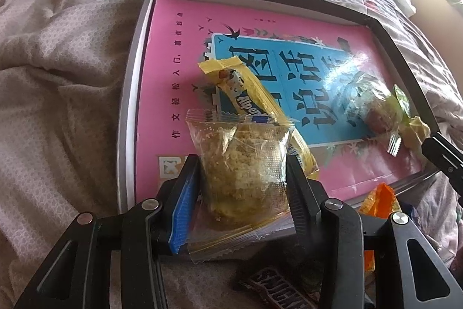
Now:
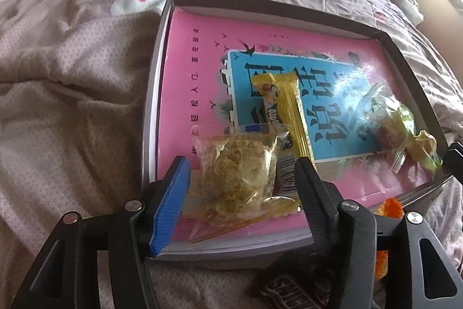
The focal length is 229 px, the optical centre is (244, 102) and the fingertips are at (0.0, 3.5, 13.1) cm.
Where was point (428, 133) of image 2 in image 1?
[421, 119]
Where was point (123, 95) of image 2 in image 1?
[103, 77]
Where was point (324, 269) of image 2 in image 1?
[311, 261]
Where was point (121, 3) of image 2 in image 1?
out of view
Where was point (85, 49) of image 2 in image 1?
[66, 33]
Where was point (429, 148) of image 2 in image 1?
[422, 134]
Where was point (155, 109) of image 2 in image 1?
[135, 92]
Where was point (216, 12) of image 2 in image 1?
out of view
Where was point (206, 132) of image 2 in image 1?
[187, 115]
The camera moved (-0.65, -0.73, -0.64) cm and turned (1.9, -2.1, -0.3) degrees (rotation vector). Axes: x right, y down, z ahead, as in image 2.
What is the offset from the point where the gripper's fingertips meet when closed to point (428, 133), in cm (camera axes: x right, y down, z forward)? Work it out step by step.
In image 1: (421, 119)
Lens distortion: too large to triangulate
Depth by eye ≈ 21.1 cm
Right of the camera ≈ 22.6 cm
Down from the camera ≈ 3.8 cm
From the fingertips = (right, down, depth) - fingertips = (22.6, 3.8, 21.1) - (0.0, 3.5, 13.1) = (22.6, 0.3, 8.0) cm
Between the fingers? no
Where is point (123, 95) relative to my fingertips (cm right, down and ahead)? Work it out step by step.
In image 1: (103, 77)
Lens distortion: too large to triangulate
Depth by eye ≈ 13.8 cm
Right of the camera ≈ -8.0 cm
Down from the camera ≈ -0.5 cm
From the fingertips = (right, down, depth) - fingertips = (-8.0, -0.5, 13.8) - (0.0, 3.5, 13.1) = (-8.0, -4.0, 0.7) cm
Between the fingers? no
